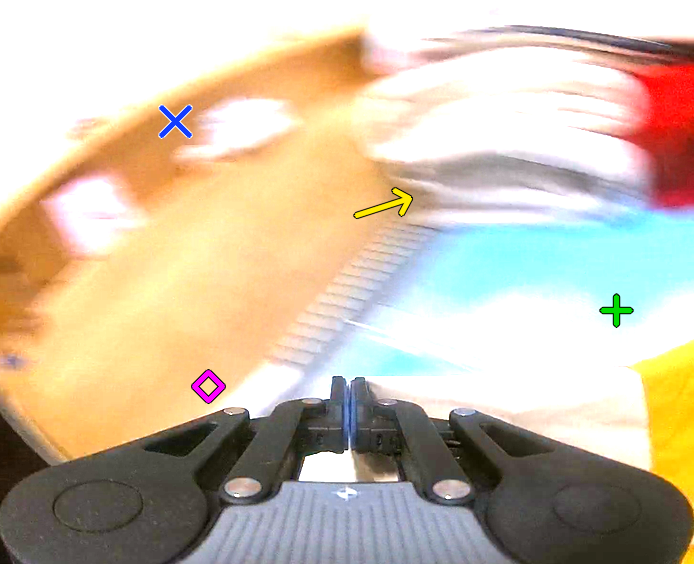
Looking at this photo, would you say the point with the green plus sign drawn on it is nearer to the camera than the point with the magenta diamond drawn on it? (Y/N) Y
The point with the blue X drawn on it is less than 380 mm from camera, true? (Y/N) N
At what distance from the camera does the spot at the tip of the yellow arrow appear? 951 mm
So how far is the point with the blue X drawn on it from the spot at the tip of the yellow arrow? 626 mm
